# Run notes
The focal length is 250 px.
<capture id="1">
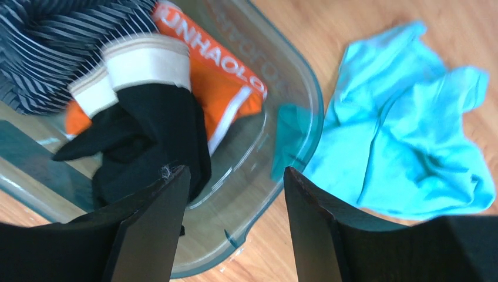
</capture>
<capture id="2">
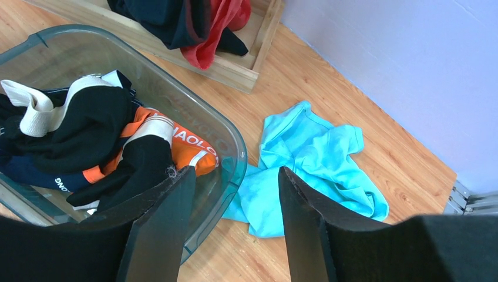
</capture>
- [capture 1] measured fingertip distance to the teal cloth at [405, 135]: 25.3 centimetres.
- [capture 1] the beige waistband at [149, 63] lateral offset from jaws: Left: 6.4 centimetres.
